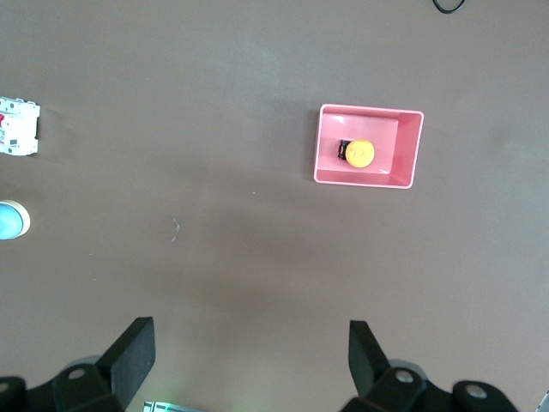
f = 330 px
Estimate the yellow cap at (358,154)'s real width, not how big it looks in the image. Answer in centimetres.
4.0 cm

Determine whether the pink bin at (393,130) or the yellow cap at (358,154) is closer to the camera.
the yellow cap

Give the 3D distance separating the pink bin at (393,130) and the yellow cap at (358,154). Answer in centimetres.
11.5 cm

